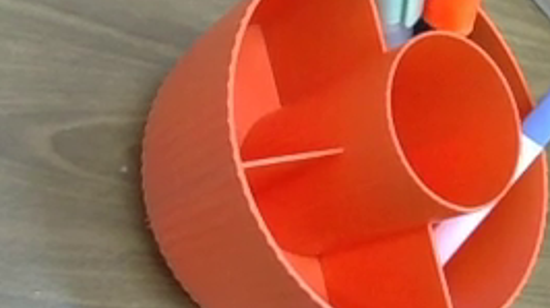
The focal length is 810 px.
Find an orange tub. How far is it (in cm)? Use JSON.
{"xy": [205, 172], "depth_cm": 26.8}
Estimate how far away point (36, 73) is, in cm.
32.5
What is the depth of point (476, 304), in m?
0.313
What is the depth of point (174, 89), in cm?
29.4
